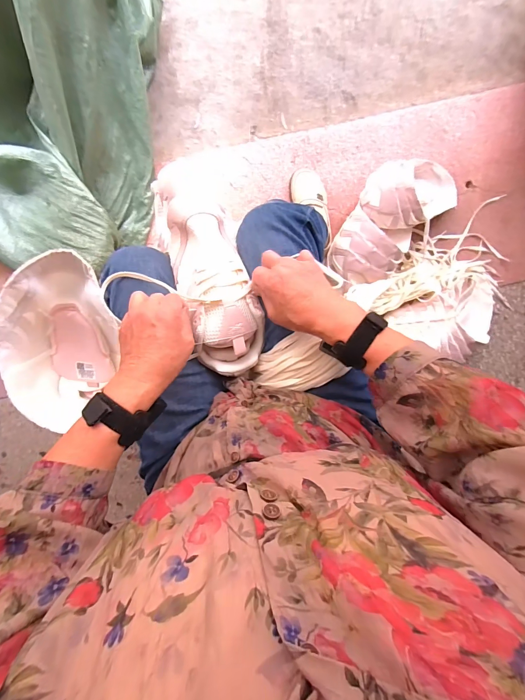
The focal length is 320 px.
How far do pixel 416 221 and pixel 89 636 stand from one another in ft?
2.827

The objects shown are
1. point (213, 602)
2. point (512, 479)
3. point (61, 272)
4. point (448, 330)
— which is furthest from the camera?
point (448, 330)

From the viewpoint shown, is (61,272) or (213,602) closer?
(213,602)

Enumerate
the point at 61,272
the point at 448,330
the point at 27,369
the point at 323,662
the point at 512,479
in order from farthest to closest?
the point at 448,330
the point at 27,369
the point at 61,272
the point at 512,479
the point at 323,662

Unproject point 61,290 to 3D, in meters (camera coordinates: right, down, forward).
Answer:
(-0.238, -0.070, 0.382)

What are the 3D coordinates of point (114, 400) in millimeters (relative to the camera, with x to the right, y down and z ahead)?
(-136, 47, 297)

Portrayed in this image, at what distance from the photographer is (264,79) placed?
84.2cm

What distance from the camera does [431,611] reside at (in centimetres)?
15.4

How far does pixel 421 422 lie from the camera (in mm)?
292

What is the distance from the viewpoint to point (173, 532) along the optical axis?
0.213m

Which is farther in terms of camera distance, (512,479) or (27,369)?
(27,369)

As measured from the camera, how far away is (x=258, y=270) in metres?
0.382

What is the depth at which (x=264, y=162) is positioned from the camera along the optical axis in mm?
839

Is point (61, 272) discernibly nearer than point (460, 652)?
No

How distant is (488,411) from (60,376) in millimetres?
497

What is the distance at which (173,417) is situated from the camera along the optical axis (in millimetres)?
426

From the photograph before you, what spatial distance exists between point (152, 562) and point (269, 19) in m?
1.182

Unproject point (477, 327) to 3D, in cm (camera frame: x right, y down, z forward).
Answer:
(56.6, -6.1, 85.1)

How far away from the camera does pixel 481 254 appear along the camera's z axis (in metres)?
0.876

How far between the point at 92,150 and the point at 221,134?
0.317m

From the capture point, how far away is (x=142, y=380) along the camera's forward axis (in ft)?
1.018

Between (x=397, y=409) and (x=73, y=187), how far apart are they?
0.769 meters

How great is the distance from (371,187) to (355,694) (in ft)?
2.705
